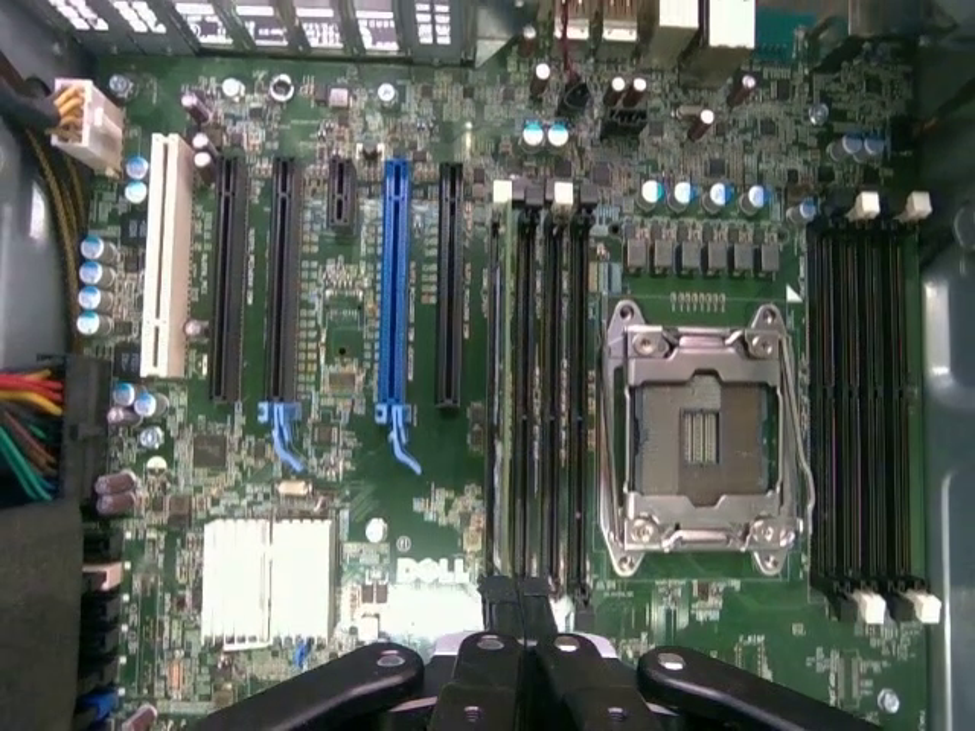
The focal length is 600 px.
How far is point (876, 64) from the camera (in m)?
0.24
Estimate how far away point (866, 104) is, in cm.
24.2
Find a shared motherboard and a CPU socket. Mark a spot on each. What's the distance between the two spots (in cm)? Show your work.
Shared motherboard: at (556, 312), depth: about 22.8 cm
CPU socket: at (703, 457), depth: about 22.7 cm
Difference across the image: about 7.8 cm
Depth difference = 22.8 - 22.7 = 0.1 cm
Straight-line distance = sqrt(difference across the image^2 + depth difference^2) = sqrt(7.8^2 + 0.1^2) = 7.8 cm
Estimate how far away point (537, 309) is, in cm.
22.9
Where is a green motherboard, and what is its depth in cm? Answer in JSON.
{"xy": [401, 562], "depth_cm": 22.2}
